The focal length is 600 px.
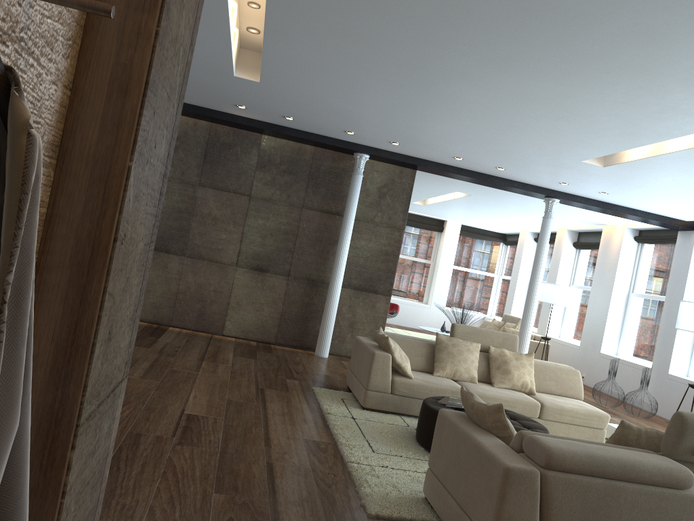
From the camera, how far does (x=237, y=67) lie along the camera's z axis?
6.13 m

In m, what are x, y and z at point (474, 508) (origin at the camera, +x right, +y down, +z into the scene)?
(0.63, 1.24, 3.00)

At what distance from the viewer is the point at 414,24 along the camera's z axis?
399cm

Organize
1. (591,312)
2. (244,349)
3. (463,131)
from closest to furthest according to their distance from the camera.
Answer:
(463,131), (244,349), (591,312)

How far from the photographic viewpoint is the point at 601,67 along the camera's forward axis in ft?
13.4

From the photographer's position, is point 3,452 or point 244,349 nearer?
point 3,452

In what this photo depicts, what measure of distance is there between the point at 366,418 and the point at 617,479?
2794 millimetres

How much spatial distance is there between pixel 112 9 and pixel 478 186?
9463 millimetres

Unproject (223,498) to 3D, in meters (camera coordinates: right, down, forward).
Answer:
(-0.66, 1.27, 3.19)

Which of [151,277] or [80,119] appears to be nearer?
[80,119]

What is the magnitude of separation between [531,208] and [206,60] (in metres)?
7.10

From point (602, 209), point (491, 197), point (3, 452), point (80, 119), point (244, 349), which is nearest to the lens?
point (3, 452)

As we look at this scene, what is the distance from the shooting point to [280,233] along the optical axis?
8564mm

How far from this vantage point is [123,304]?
1098mm

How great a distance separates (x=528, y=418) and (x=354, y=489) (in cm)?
211

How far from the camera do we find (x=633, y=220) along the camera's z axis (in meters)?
10.1

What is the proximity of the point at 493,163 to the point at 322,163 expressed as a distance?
2.40m

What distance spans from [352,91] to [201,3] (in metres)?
4.66

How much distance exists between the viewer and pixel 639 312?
34.8 ft

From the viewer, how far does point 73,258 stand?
918 millimetres

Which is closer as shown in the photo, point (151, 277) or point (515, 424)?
point (515, 424)

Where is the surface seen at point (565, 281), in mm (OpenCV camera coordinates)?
(4718, 461, 12973)

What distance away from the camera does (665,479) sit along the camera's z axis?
291cm
